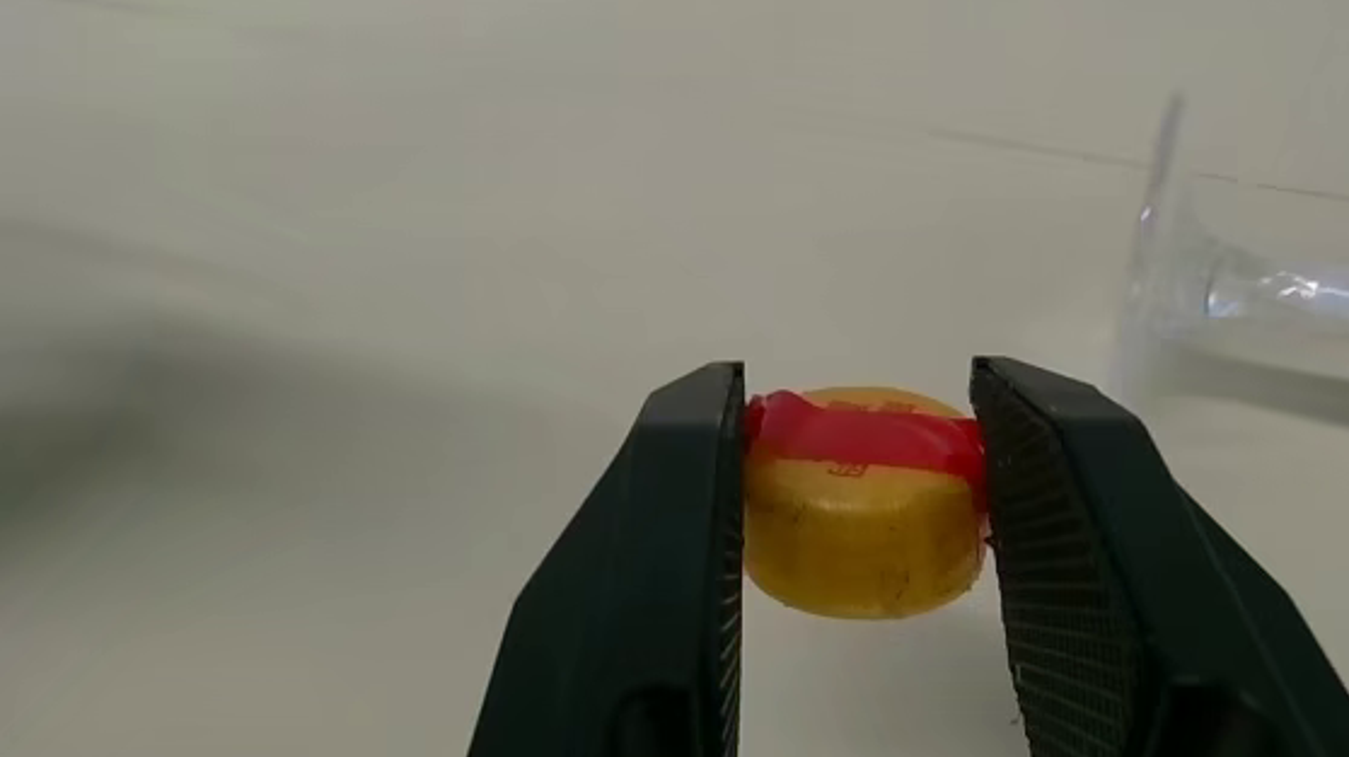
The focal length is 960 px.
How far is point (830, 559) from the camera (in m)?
0.088
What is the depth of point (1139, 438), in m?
0.075
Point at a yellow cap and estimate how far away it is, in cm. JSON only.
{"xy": [864, 499], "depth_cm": 8.7}
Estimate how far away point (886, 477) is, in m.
0.089
